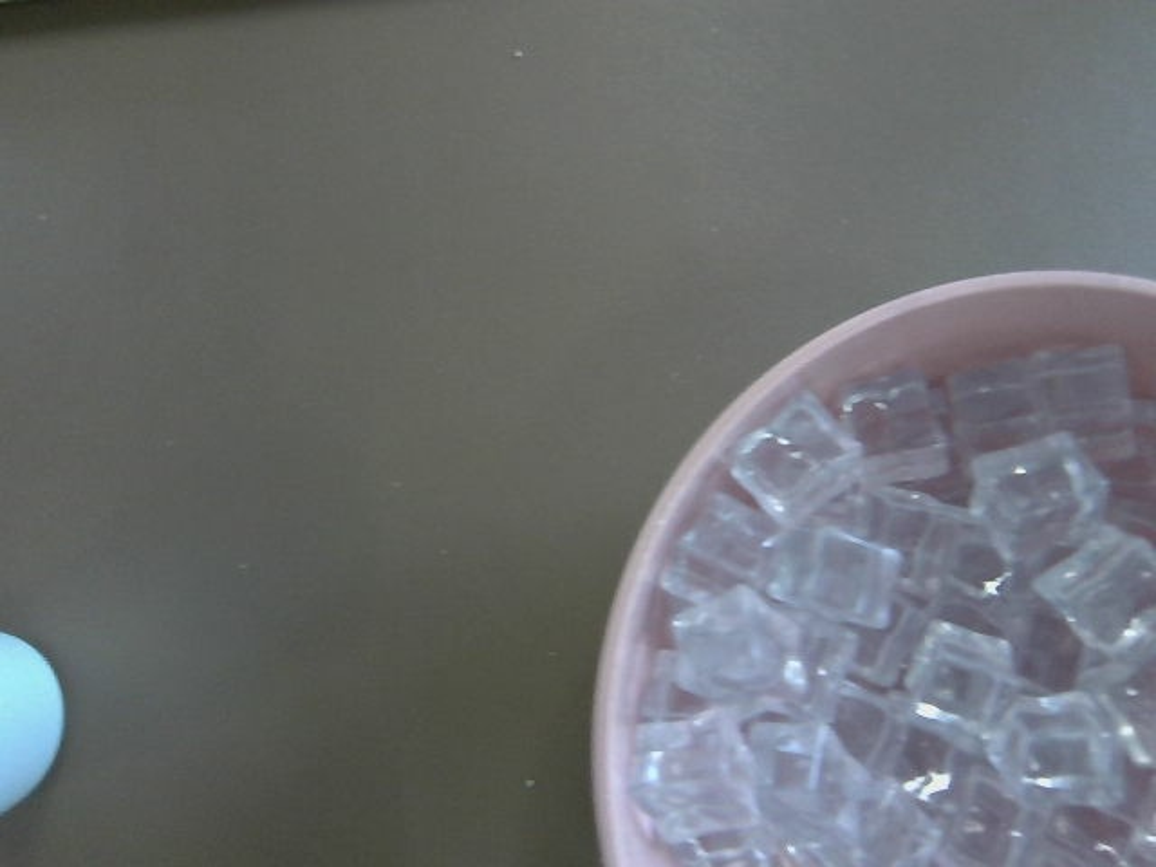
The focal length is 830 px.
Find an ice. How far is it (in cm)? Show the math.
Position in the image: (797, 461)
Opposite edges: (756, 499), (837, 425)
Apparent size = sqrt((837 - 756)**2 + (499 - 425)**2) = 110 px
Actual size ~ 2.7 cm
Depth = focal length * actual size / apparent size = 830 * 2.7 / 110 = 20.4 cm
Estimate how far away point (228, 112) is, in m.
0.301
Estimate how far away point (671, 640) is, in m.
0.208
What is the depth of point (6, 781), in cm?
23.8
